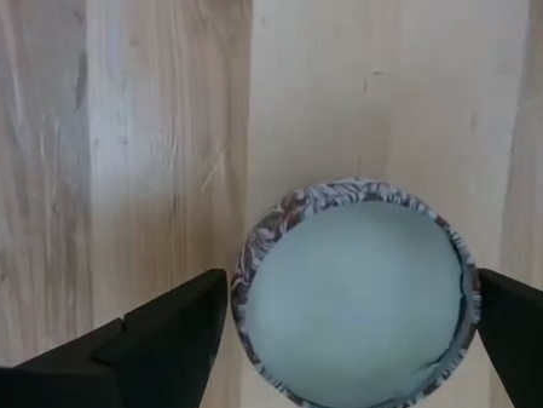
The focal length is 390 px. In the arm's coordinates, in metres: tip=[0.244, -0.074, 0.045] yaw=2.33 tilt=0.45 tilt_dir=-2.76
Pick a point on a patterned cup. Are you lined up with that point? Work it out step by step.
Patterned cup: at (394, 343)
Going straight down, the gripper lands at: (351, 289)
Offset right in the image ≈ 0.007 m
Offset up in the image ≈ -0.012 m
Image right, in the arm's axes = (cos(yaw), sin(yaw)) = (cos(2.33), sin(2.33)) = (-0.688, 0.725)
Image up, in the arm's axes = (-sin(yaw), cos(yaw)) = (-0.725, -0.688)
Move = offset right × image right + offset up × image up = 0.007 × (-0.688, 0.725) + (-0.012) × (-0.725, -0.688) = (0.004, 0.013) m
Target = tip + move = (0.244, -0.074) + (0.004, 0.013) = (0.248, -0.061) m
Distance to move = √(0.004² + 0.013²) = 0.014 m
Lined up (within 0.02 m)? 0.014 < 0.02, so yes
